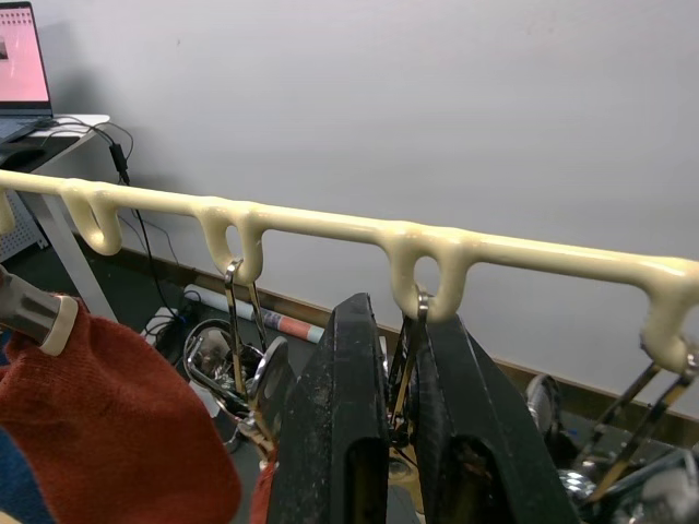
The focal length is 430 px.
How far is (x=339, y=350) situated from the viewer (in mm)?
73

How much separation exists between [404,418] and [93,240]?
0.285ft

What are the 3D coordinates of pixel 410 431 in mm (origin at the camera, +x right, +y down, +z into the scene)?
(11, 33, 82)

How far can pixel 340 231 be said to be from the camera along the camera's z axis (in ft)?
0.264

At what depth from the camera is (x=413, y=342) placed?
8.1 centimetres

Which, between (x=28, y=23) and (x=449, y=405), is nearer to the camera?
(x=449, y=405)

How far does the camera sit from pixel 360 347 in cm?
7.4

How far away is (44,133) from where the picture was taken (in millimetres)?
878

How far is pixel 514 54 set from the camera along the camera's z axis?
678mm

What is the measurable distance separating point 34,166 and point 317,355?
958 millimetres

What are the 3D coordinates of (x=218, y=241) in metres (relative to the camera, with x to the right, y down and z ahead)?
(-0.028, -0.004, 0.091)

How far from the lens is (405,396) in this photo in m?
0.083

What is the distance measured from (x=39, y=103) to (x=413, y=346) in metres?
1.135

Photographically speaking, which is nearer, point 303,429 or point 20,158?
point 303,429

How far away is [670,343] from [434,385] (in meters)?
0.039

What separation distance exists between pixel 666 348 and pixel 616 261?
0.059ft

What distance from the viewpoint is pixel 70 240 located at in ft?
2.994

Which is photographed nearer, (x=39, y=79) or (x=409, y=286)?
(x=409, y=286)

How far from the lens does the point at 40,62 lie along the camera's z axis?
0.893m

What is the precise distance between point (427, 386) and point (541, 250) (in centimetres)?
2.9

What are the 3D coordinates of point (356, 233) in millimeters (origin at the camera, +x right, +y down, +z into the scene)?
(1, -5, 79)
